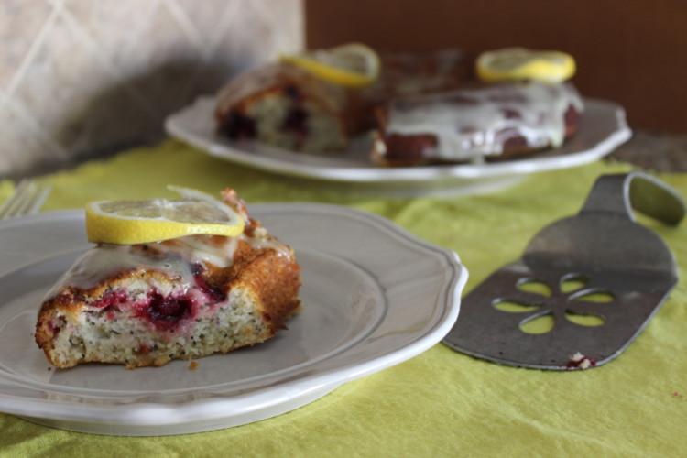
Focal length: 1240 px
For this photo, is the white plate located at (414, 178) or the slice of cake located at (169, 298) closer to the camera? the slice of cake
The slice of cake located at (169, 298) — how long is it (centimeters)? I make the slice of cake located at (169, 298) about 10cm.
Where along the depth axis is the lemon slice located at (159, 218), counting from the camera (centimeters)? Maybe 46cm.
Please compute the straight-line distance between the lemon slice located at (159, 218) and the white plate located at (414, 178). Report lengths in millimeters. About 218mm, straight-line.
